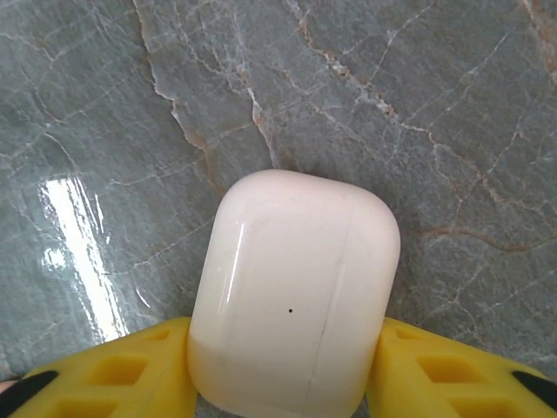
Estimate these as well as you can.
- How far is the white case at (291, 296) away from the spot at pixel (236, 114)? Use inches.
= 2.0
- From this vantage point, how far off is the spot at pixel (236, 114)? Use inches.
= 3.7
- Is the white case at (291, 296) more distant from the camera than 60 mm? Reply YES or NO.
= YES
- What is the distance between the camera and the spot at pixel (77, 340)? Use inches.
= 3.7
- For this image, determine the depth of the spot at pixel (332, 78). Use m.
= 0.094
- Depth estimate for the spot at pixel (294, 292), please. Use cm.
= 7.4
